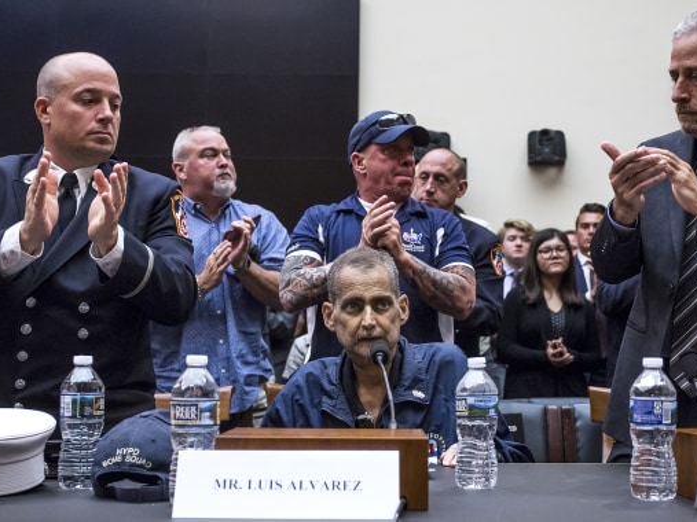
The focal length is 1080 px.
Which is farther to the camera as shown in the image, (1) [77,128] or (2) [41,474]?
(1) [77,128]

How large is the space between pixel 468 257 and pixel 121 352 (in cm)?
129

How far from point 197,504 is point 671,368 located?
3.52 ft

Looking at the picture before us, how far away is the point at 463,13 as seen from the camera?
304 inches

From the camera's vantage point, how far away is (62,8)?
302 inches

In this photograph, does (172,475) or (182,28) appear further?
(182,28)

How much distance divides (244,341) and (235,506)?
7.27 ft

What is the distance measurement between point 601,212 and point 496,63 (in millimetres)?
2090

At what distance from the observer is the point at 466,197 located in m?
7.70

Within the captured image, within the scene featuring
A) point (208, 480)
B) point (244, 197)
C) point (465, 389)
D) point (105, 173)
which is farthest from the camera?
point (244, 197)

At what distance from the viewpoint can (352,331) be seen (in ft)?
8.39

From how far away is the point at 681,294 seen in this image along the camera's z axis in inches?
89.8

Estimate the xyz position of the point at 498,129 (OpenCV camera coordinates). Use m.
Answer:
(1.07, -0.94, 7.68)

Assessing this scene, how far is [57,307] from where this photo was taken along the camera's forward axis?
7.86 ft

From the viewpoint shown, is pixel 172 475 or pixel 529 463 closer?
pixel 172 475

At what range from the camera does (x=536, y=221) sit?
7.67 meters

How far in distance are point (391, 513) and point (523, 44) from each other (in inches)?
255

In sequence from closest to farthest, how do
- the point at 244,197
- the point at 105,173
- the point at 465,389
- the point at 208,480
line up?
the point at 208,480 < the point at 465,389 < the point at 105,173 < the point at 244,197

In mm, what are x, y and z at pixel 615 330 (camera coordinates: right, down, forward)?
(1170, 305, 4697)

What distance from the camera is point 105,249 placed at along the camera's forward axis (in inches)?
89.1

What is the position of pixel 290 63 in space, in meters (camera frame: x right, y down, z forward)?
(-0.40, -1.38, 7.63)

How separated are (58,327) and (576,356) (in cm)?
312

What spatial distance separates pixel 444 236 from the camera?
3387 millimetres
